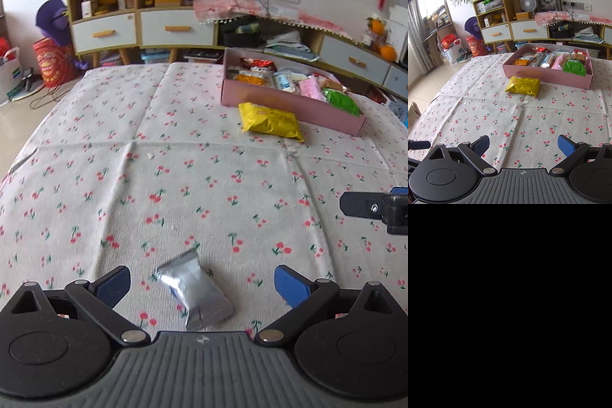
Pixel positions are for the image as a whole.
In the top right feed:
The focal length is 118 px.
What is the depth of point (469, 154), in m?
0.071
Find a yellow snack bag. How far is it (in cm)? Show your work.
Location: (523, 86)
Edges: (509, 83), (539, 88)
Span in pixels = sqrt((539 - 509)^2 + (88 - 83)^2) = 30 px
Real span: about 7.8 cm
Depth = focal length * real span / span in pixels = 118 * 7.8 / 30 = 30.7 cm
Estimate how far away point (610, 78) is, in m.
0.292
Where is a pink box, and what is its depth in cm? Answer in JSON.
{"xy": [544, 74], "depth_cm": 29.7}
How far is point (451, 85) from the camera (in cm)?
41.0
